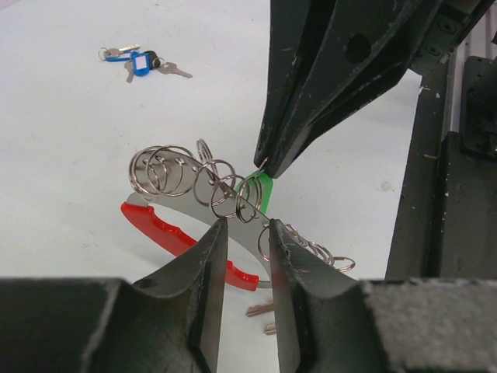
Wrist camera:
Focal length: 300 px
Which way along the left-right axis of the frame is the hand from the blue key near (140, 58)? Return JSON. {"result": "right"}
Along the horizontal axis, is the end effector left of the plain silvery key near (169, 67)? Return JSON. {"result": false}
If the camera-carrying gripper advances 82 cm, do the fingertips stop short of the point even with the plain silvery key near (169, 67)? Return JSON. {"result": false}
